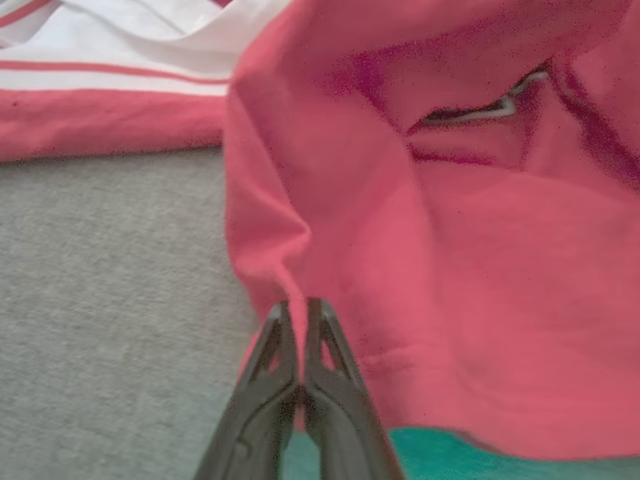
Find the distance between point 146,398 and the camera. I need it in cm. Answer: I'd say 10.5 centimeters.
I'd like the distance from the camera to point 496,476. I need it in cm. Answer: 10.5 centimeters or so.
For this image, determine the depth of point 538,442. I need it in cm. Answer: 10.8 centimeters, roughly.
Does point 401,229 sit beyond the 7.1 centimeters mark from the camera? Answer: Yes
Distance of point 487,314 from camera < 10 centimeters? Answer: No
